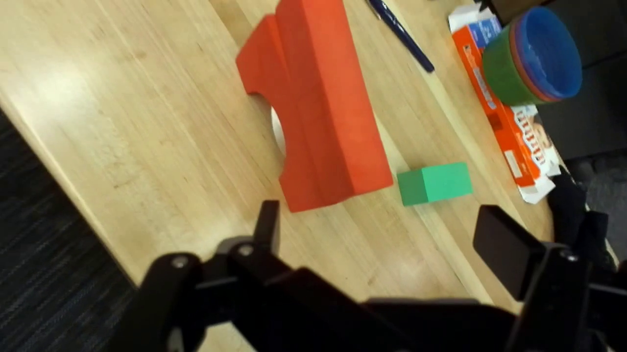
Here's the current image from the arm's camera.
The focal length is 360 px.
### Could you tell me whether the small green block at pixel (435, 183) would fit into a gap 2 centimeters wide? Answer yes or no.
no

### Of the large red arch block at pixel (333, 107) and the orange box at pixel (499, 113), which sits deeper in the scene?
It would be the orange box.

### Straight-line distance, the small green block at pixel (435, 183) to the large red arch block at pixel (333, 107) in centimetres?
About 19.4 centimeters.

